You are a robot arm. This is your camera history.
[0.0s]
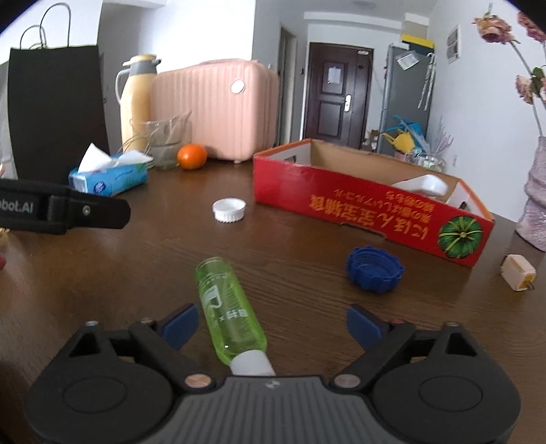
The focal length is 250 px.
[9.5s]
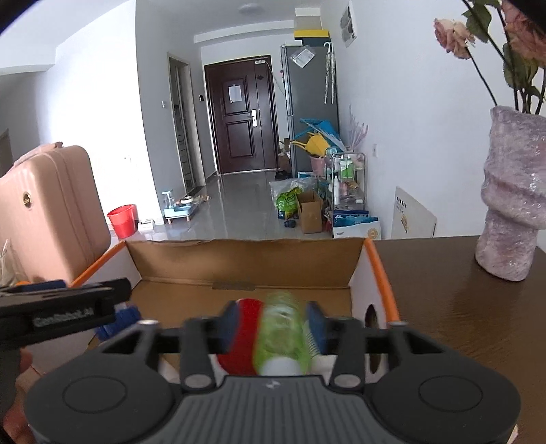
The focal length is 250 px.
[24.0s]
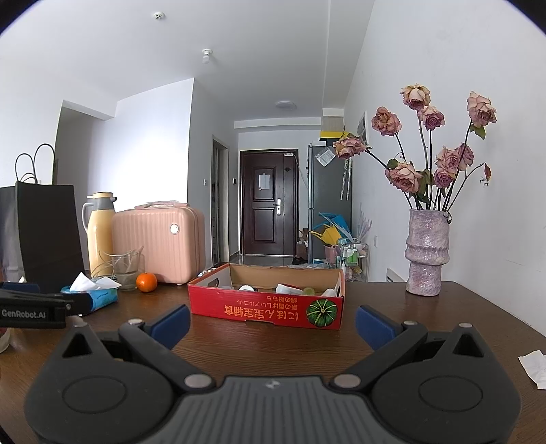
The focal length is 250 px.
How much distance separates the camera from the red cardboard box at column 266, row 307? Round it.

~0.49 metres.

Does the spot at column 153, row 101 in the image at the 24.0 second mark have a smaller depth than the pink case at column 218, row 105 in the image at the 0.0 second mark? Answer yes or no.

No.

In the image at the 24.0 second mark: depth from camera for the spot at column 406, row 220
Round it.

~1.29 metres.

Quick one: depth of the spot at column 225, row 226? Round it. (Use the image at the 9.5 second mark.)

~2.47 metres.

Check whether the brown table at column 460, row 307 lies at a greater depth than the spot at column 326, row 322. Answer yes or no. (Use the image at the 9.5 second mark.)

Yes.

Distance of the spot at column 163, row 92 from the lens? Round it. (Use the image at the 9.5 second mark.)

~2.42 metres.

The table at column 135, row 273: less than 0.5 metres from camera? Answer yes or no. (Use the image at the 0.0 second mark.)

Yes.

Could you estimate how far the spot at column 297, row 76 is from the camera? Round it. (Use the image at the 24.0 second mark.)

~2.69 metres.

